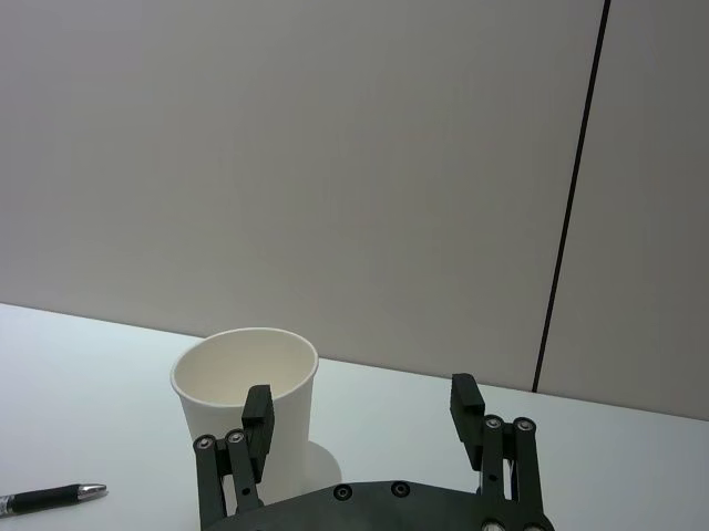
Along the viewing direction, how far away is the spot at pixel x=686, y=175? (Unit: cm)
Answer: It's about 33.7 cm away.
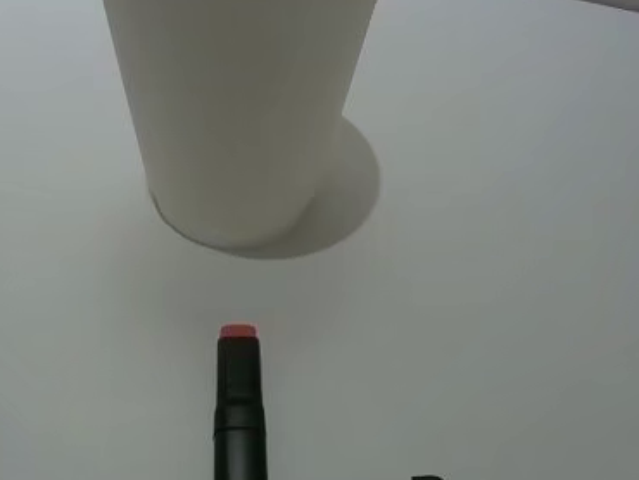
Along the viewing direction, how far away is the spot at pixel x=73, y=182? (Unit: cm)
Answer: It's about 26.2 cm away.
